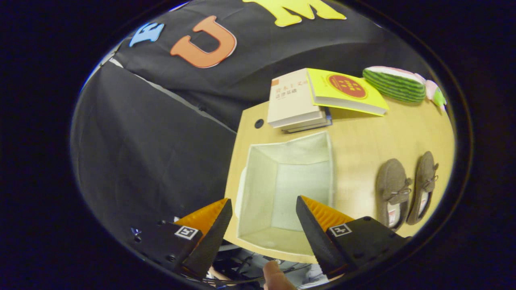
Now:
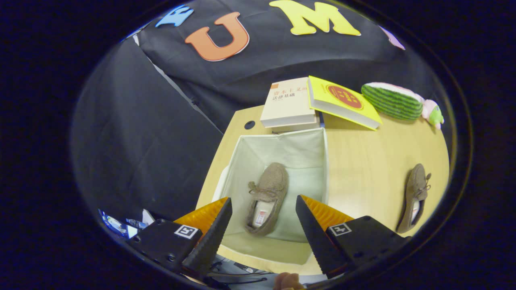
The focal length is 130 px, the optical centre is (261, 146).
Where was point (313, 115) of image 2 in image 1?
[317, 111]
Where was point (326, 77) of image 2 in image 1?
[325, 67]
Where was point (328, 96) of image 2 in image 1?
[329, 89]
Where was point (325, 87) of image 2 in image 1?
[325, 78]
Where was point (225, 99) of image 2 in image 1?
[230, 100]
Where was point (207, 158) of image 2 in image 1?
[225, 158]
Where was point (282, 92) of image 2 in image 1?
[284, 89]
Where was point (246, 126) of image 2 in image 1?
[256, 125]
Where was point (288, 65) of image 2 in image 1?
[283, 59]
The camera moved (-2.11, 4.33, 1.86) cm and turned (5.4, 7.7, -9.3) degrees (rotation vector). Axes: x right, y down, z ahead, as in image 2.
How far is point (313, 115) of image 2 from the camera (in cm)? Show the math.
Match in image 1: (317, 111)
Lens distortion: too large to triangulate
Depth by eye: about 32.3 cm
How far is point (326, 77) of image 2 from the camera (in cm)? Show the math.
Match in image 1: (325, 67)
Lens distortion: too large to triangulate
Depth by eye: about 47.4 cm
